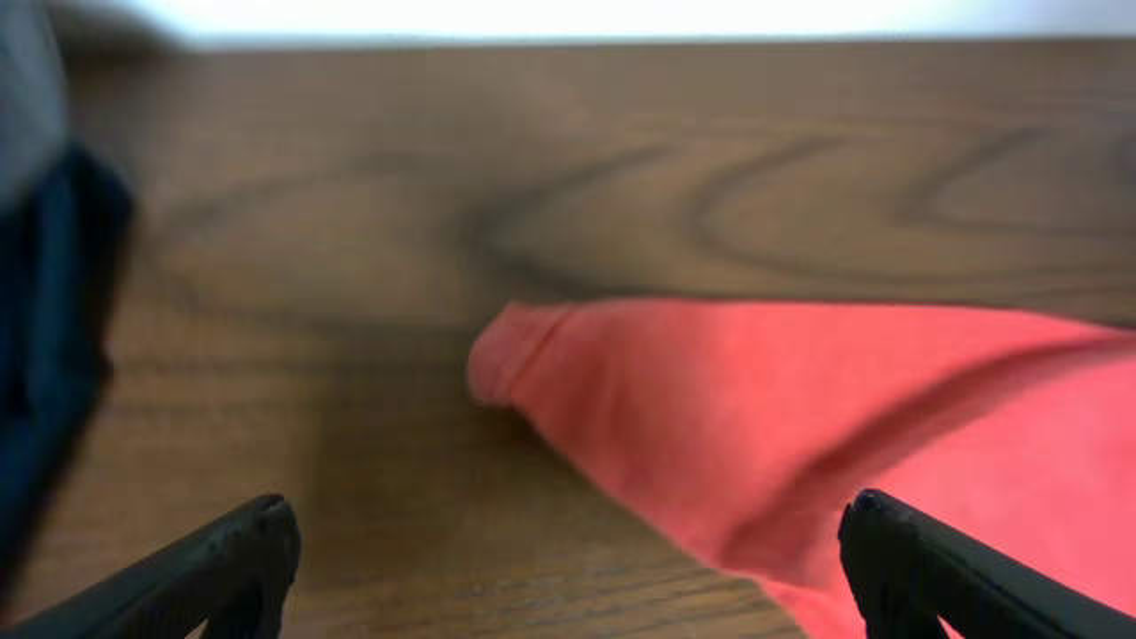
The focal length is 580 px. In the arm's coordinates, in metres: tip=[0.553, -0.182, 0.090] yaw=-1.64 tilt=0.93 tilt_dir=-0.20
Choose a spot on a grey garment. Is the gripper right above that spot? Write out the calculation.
Grey garment: pixel (32, 94)
Spot straight below the gripper: (518, 560)
Error right in the image ≈ -0.139 m
Error up in the image ≈ 0.108 m
Image right, in the arm's axes = (cos(yaw), sin(yaw)) = (cos(-1.64), sin(-1.64)) = (-0.069, -0.998)
Image up, in the arm's axes = (-sin(yaw), cos(yaw)) = (0.998, -0.069)
Move = error right * image right + error up * image up = -0.139 * (-0.069, -0.998) + 0.108 * (0.998, -0.069) = (0.117, 0.131) m
Target = tip + move = (0.553, -0.182) + (0.117, 0.131) = (0.670, -0.051) m
Distance to move = sqrt(0.117^2 + 0.131^2) = 0.176 m
Lined up (within 0.02 m)? 0.176 >= 0.02, so no
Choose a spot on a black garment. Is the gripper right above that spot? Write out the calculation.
Black garment: pixel (64, 224)
Spot straight below the gripper: (518, 560)
Error right in the image ≈ -0.139 m
Error up in the image ≈ 0.086 m
Image right, in the arm's axes = (cos(yaw), sin(yaw)) = (cos(-1.64), sin(-1.64)) = (-0.069, -0.998)
Image up, in the arm's axes = (-sin(yaw), cos(yaw)) = (0.998, -0.069)
Move = error right * image right + error up * image up = -0.139 * (-0.069, -0.998) + 0.086 * (0.998, -0.069) = (0.095, 0.133) m
Target = tip + move = (0.553, -0.182) + (0.095, 0.133) = (0.648, -0.049) m
Distance to move = sqrt(0.095^2 + 0.133^2) = 0.163 m
Lined up (within 0.02 m)? 0.163 >= 0.02, so no
